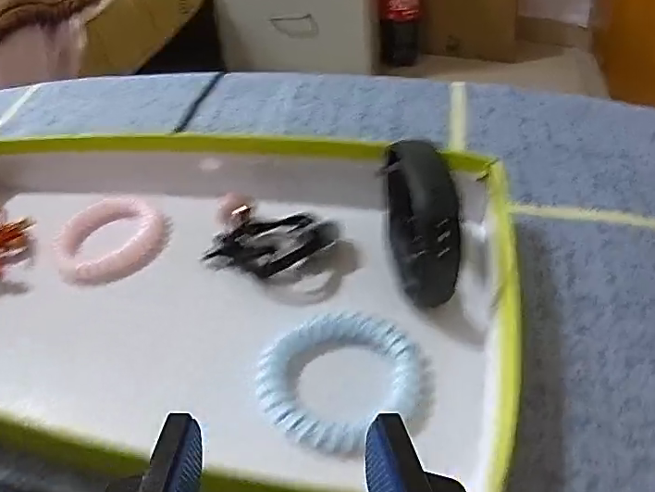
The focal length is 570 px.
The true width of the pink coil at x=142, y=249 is 53 mm.
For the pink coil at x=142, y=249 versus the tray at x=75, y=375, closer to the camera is the tray.
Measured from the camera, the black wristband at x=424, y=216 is 175 mm away.
